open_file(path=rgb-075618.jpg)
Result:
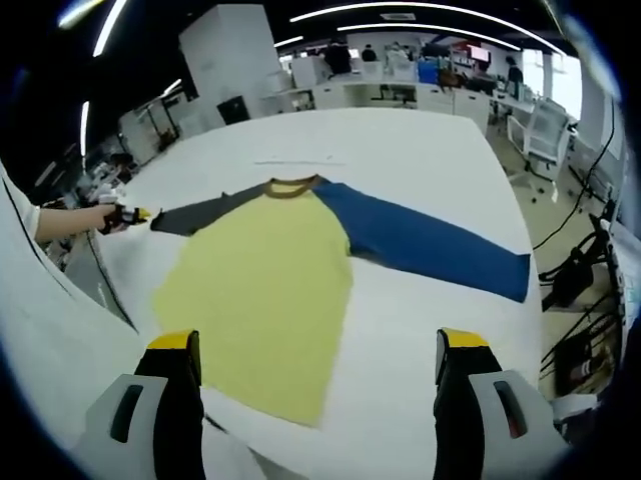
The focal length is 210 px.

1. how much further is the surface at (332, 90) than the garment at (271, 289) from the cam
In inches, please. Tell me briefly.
Close to 64.1 inches.
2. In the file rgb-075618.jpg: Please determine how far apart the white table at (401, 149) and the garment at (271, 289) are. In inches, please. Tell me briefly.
Looks like 19.1 inches.
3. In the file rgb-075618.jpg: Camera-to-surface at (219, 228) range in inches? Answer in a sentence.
The camera is 16.8 inches from the surface at (219, 228).
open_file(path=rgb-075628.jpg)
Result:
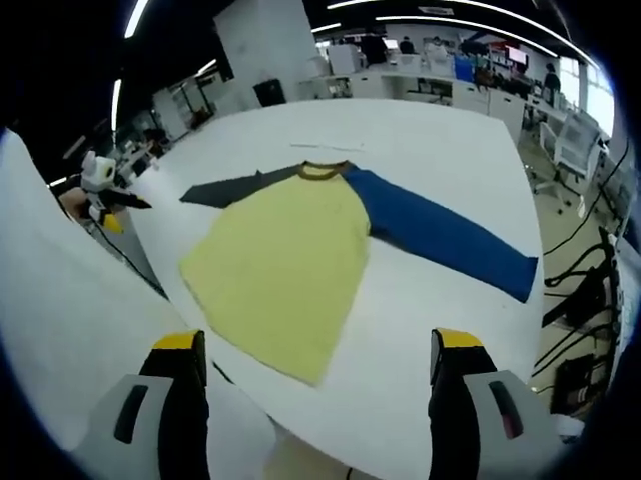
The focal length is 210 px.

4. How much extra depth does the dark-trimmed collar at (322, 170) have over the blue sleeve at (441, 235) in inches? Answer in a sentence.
I'd say 7.8 inches.
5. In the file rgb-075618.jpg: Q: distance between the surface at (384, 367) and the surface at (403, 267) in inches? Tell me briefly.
Best guess: 5.4 inches.
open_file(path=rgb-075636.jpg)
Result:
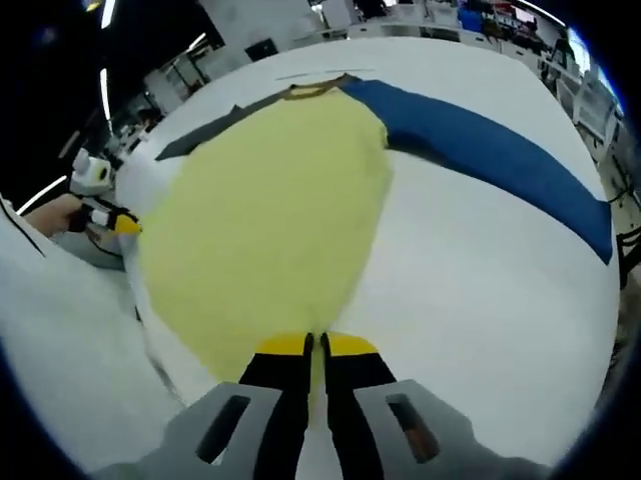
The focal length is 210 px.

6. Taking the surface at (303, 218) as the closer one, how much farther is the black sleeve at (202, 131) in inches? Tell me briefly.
9.7 inches.
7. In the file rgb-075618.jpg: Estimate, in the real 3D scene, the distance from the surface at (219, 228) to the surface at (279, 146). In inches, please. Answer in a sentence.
I'd say 16.1 inches.
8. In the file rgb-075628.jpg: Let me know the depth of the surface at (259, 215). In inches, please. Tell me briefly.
Around 17.3 inches.
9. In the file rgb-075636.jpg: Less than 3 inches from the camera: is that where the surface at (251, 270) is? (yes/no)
No
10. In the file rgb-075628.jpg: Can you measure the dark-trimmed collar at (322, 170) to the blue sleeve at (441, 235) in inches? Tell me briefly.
Straight line: 12.4 inches.
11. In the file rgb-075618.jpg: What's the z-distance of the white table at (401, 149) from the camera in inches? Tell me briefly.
20.1 inches.
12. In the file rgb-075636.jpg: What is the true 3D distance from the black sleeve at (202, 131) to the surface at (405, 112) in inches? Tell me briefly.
Around 18.0 inches, point to point.
